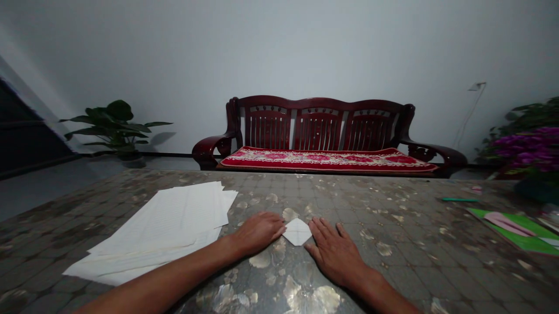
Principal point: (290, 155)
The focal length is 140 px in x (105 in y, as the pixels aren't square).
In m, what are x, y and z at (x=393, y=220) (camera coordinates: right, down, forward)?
(0.316, 0.265, 0.422)

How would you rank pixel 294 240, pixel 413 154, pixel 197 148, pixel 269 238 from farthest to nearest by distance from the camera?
pixel 413 154 > pixel 197 148 > pixel 294 240 > pixel 269 238

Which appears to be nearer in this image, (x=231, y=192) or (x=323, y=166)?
(x=231, y=192)

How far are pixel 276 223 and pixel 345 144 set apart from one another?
1.308 meters

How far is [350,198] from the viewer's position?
50.6 cm

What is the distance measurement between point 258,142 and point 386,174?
1.162 meters

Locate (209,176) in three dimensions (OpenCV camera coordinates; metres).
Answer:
(-0.361, 0.127, 0.616)

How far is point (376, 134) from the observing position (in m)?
1.407

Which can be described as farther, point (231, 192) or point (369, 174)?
point (369, 174)

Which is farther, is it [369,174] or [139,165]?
[139,165]

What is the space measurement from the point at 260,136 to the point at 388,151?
4.346ft

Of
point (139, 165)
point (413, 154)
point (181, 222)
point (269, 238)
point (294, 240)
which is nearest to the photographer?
point (269, 238)

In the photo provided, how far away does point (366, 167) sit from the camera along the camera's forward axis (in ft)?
3.278

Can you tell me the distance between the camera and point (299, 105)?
1263 mm

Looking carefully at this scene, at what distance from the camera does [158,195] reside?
0.484 meters

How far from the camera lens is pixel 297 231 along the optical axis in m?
0.365

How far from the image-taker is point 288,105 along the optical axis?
125.9cm

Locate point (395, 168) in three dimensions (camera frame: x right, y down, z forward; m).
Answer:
(0.776, 0.129, 1.014)

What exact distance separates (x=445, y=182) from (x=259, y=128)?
1372 millimetres

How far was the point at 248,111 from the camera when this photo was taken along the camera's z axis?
133.1 cm

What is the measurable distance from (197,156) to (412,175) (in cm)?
145.1

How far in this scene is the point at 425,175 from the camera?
3.124 feet

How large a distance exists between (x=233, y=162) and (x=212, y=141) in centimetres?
25.5
